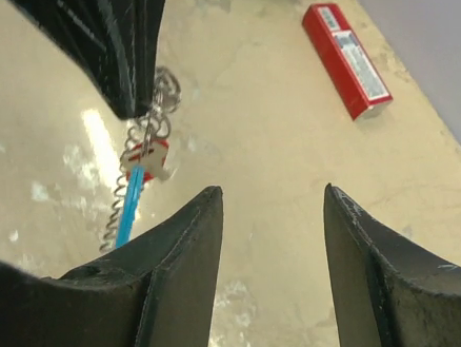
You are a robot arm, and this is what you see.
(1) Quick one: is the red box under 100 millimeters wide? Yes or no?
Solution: Yes.
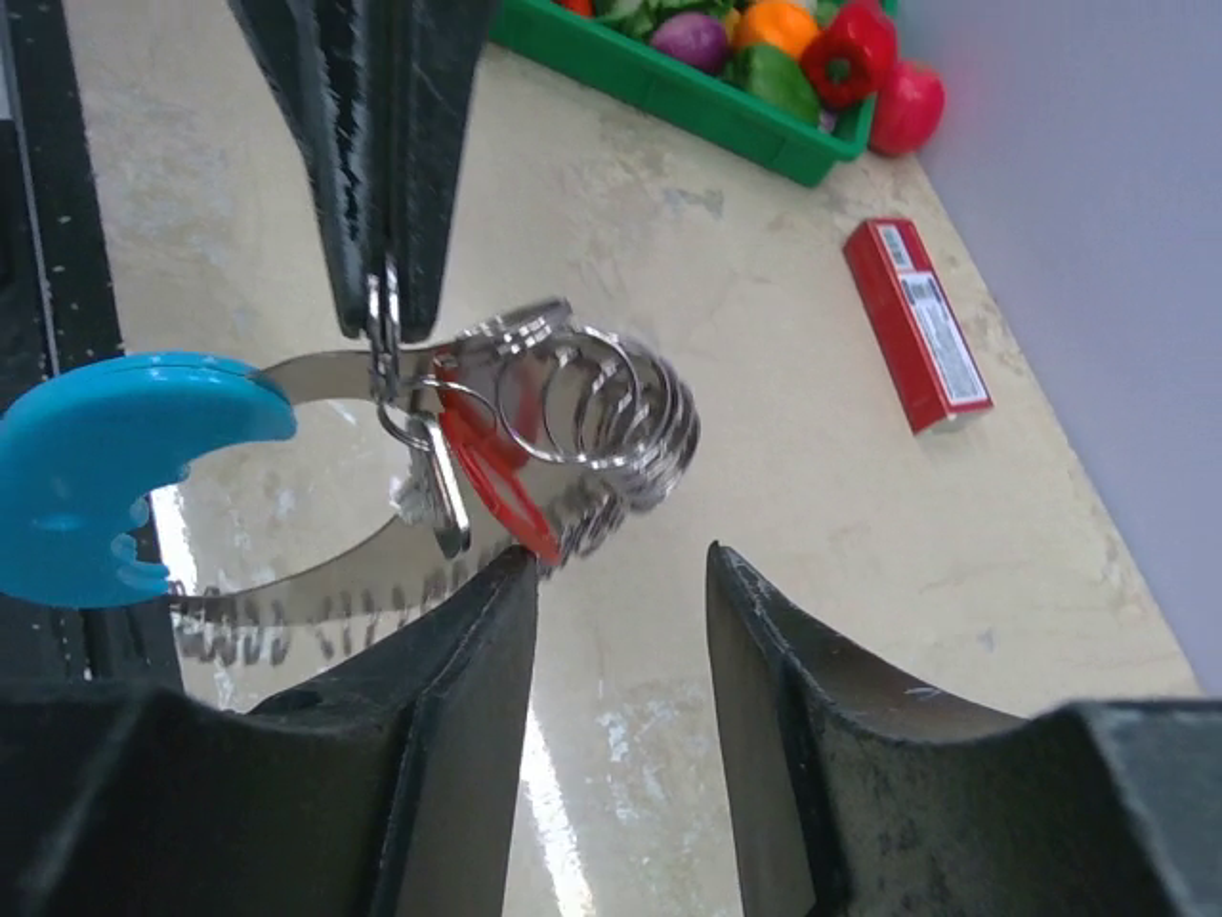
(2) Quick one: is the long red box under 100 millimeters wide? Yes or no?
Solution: Yes.
